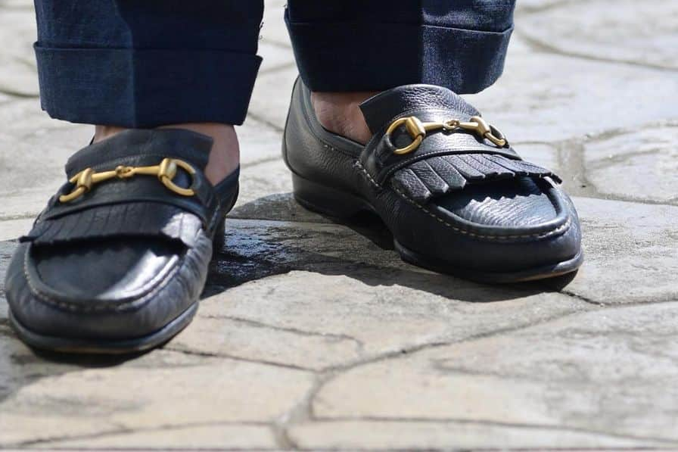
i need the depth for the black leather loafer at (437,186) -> around 139.0 cm
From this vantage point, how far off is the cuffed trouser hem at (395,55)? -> around 144.9 cm
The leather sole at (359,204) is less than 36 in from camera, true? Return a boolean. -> false
